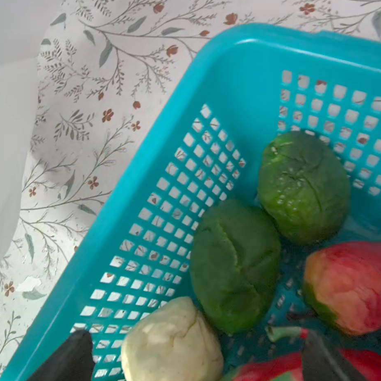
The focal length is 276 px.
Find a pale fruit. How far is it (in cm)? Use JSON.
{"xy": [173, 359], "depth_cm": 15.1}
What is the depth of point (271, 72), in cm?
17.1
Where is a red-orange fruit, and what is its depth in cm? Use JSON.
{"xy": [361, 287], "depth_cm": 14.6}
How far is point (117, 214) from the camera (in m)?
0.16
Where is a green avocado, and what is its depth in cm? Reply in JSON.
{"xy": [304, 187], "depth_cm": 16.8}
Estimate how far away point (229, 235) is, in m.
0.17
